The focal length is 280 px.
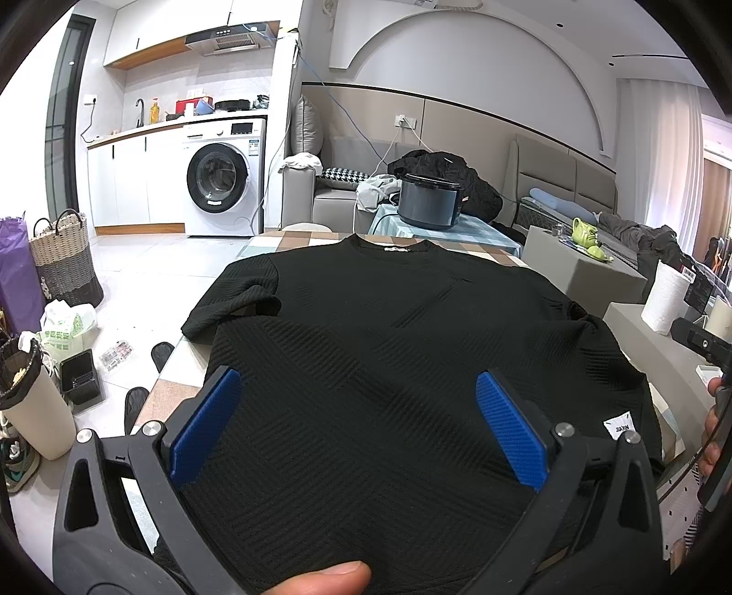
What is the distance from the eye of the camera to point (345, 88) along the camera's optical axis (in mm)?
2084

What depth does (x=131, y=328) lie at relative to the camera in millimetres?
1033

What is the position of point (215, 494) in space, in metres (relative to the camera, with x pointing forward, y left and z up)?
(0.157, 0.116, -0.170)

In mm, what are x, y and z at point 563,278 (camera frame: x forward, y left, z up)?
(945, -868, 29)

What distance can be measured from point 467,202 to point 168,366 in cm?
187.9

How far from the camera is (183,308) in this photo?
4.132 feet

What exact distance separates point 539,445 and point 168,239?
104.14 inches

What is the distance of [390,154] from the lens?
2309 millimetres

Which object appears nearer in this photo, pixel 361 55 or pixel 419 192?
pixel 419 192

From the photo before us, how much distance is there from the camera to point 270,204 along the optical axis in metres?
2.07

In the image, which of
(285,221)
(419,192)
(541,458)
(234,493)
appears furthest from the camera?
(285,221)

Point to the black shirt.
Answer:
[389,330]

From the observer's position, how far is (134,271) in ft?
4.92

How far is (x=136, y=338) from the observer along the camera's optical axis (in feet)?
3.25

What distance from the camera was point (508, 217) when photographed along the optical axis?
2.50 meters

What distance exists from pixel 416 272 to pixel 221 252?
66.77 inches

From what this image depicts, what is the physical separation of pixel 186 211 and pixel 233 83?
52.07 inches

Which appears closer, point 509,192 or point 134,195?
point 134,195
